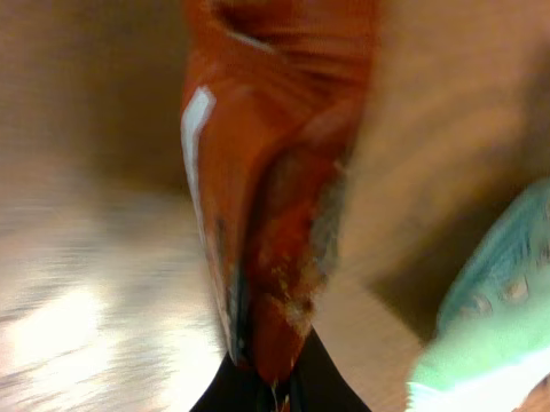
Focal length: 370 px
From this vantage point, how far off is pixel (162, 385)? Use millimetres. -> Maybe 133 millimetres.
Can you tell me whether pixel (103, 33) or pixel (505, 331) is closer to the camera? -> That would be pixel (103, 33).
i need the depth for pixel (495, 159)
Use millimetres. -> 155 millimetres from the camera.
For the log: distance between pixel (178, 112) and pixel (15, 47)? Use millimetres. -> Just about 44 millimetres.
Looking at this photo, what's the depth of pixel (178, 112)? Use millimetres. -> 111 millimetres or so.
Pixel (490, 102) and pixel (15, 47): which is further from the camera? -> I think pixel (490, 102).
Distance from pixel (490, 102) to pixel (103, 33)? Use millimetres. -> It's about 140 millimetres.
